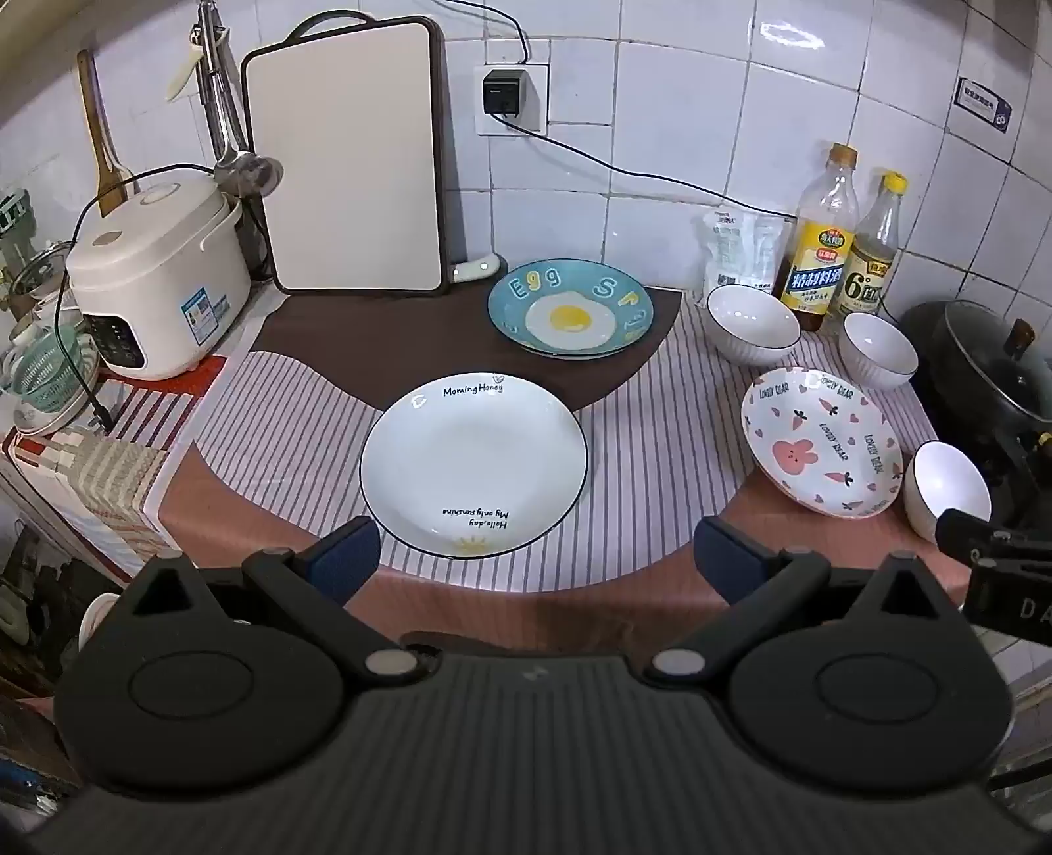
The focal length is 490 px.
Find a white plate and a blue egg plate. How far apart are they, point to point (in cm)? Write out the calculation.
White plate: pixel (474, 464), depth: about 46.1 cm
Blue egg plate: pixel (571, 310), depth: about 62.3 cm
Offset in the image plane: about 20.7 cm
Depth offset = 62.3 - 46.1 = 16.2 cm
Distance = sqrt(offset in the image plane^2 + depth offset^2) = sqrt(20.7^2 + 16.2^2) = 26.3 cm
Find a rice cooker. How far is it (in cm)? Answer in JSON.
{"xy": [158, 277], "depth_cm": 44.8}
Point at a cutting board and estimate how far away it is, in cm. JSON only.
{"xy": [349, 158], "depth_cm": 53.9}
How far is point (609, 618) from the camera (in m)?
0.385
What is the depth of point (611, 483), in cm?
45.1
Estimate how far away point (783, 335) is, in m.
0.548
